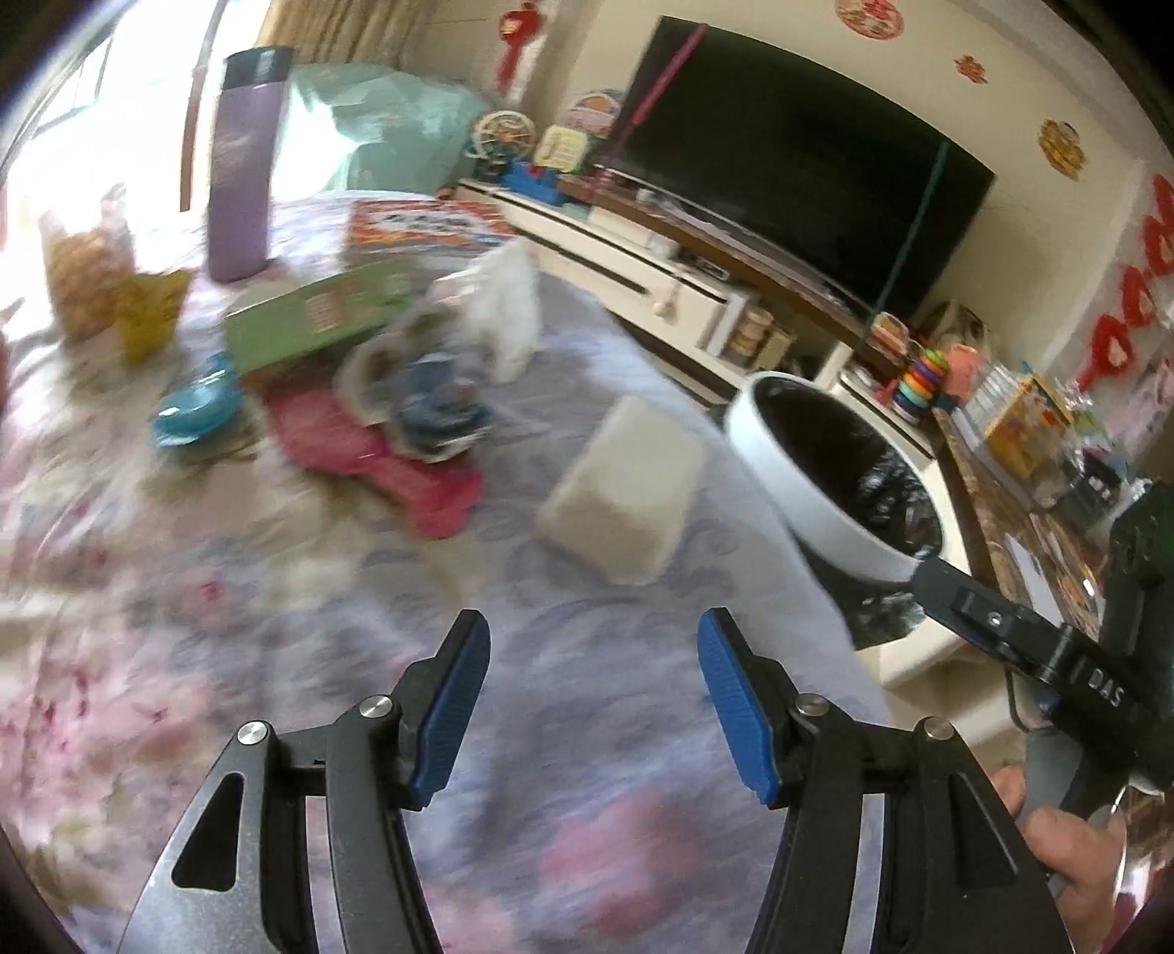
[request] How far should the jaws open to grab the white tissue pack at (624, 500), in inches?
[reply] 1.9
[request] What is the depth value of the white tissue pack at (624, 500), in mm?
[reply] 164
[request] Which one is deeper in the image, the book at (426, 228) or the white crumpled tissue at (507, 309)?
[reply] book
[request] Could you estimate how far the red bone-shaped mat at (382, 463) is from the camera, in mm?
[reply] 162
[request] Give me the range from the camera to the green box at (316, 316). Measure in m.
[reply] 0.151
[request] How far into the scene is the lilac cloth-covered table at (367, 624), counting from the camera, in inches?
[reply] 5.1
